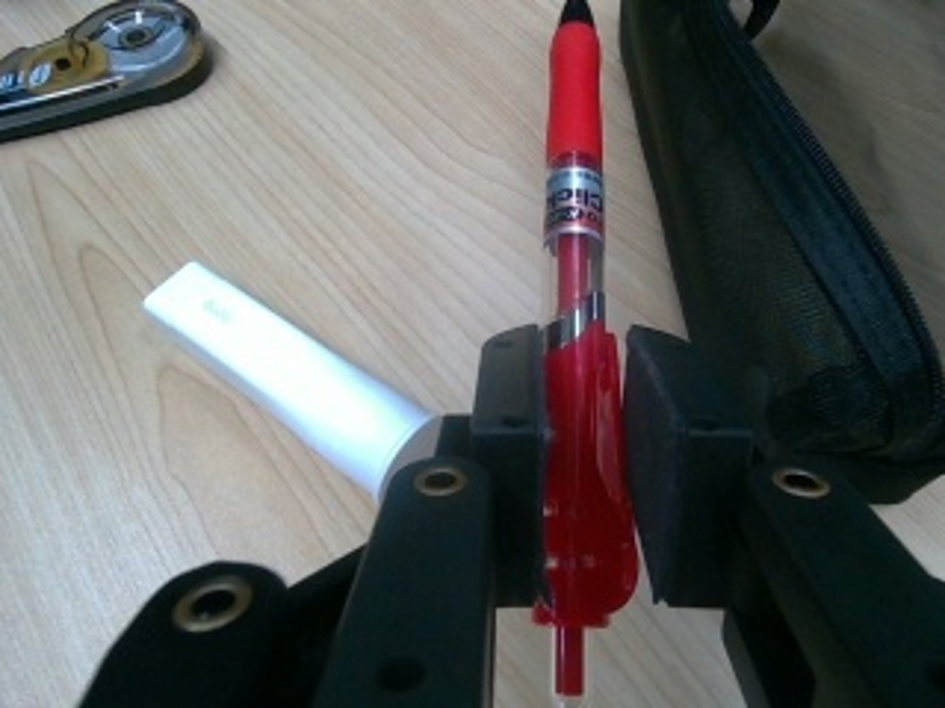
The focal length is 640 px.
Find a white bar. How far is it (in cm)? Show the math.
Position in the image: (284, 379)
Edges: (257, 402), (309, 334)
Apparent size = √((309 - 257)² + (402 - 334)²) = 86 px
Actual size ≈ 2.2 cm
Depth = focal length · actual size / apparent size = 640 · 2.2 / 86 = 16.4 cm
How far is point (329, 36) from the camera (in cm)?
26.8
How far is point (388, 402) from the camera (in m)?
0.154
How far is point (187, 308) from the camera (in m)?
0.171
